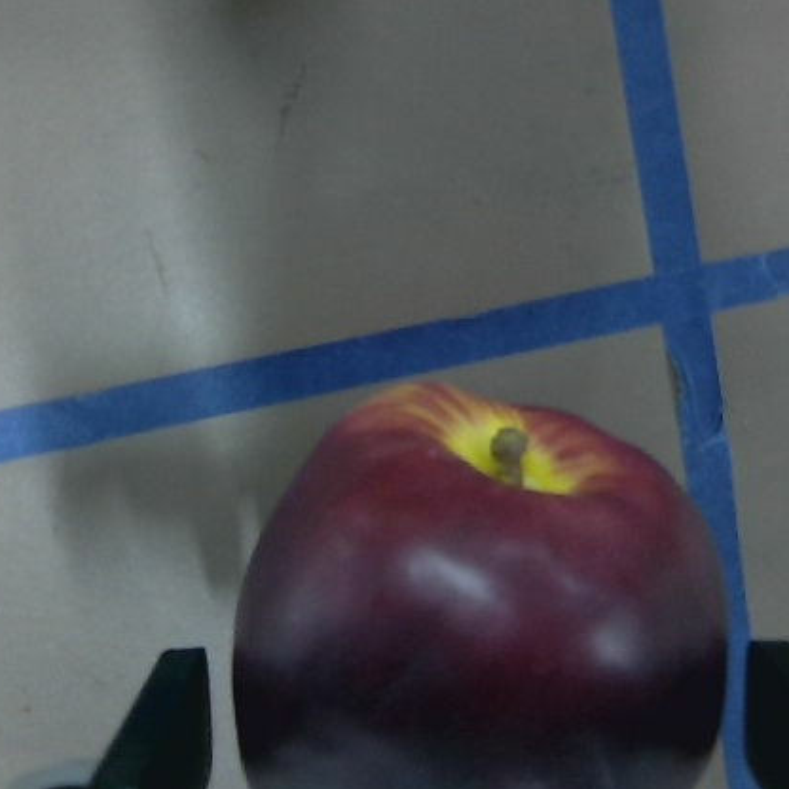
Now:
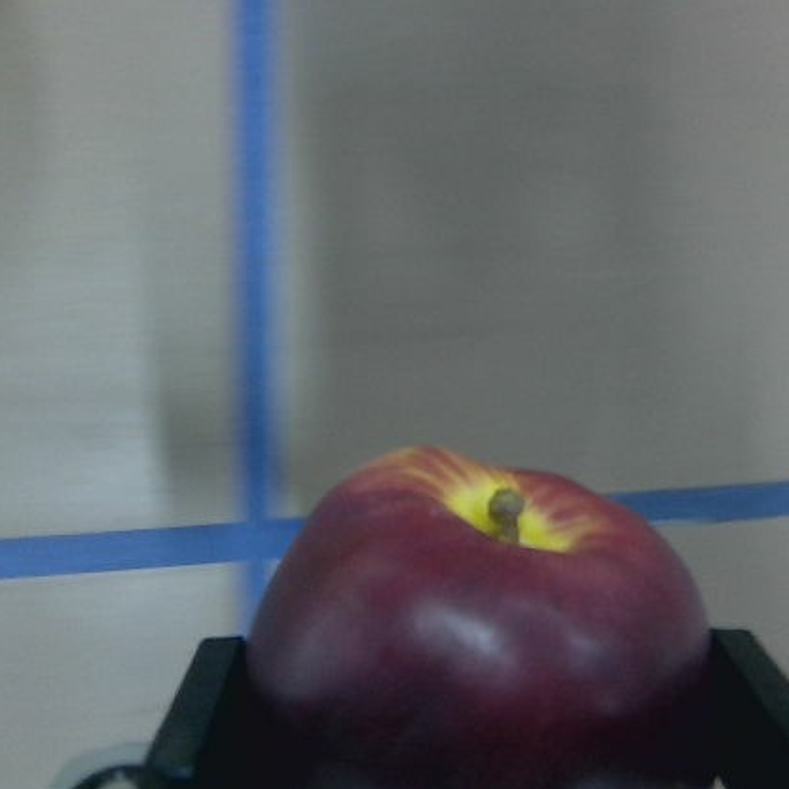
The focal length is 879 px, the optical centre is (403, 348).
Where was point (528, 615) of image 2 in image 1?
moved
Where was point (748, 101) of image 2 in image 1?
out of view
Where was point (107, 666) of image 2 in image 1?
hidden
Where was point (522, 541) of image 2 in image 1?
moved
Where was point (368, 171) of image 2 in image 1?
out of view
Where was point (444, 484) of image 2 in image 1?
moved
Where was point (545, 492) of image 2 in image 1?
moved
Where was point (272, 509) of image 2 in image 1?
[687, 254]
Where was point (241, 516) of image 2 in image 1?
[649, 270]
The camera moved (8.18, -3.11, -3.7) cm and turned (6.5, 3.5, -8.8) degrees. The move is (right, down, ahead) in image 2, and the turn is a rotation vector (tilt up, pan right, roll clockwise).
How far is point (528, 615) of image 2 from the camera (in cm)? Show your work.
In image 1: it moved, so can't triangulate
Estimated depth ≈ 11.8 cm
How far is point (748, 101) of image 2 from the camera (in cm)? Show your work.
In image 1: out of view, so can't triangulate
Estimated depth ≈ 23.5 cm
